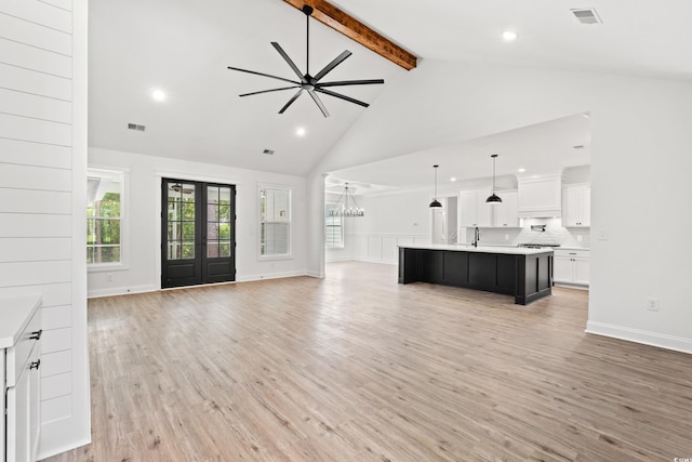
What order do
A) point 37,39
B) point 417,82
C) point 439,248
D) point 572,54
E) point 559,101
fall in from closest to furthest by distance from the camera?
point 37,39
point 572,54
point 559,101
point 417,82
point 439,248

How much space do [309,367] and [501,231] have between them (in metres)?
7.81

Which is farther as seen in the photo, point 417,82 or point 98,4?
point 417,82

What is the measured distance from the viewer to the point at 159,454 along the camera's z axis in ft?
5.90

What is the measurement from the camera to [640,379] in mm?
2730

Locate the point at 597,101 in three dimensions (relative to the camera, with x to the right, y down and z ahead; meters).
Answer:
(3.02, -1.56, 3.86)

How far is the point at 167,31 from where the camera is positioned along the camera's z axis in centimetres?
430

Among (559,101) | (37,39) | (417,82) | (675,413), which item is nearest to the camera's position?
(37,39)

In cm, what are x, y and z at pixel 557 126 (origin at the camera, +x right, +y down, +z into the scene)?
(301, -149, 458)

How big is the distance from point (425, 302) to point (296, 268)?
4.23m

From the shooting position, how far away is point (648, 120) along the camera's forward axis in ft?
11.6

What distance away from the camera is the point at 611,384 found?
2623 millimetres

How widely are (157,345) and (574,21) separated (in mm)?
4936

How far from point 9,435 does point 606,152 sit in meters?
5.30

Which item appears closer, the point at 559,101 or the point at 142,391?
the point at 142,391

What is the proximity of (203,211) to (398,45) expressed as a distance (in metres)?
5.15

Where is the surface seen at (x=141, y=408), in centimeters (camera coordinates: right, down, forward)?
(-145, 125, 227)

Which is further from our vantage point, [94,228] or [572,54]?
[94,228]

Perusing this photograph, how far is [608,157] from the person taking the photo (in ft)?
12.5

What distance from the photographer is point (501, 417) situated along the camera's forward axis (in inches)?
85.1

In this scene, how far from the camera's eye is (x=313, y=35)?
496 cm

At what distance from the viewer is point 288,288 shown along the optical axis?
686cm

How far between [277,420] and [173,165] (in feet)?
20.2
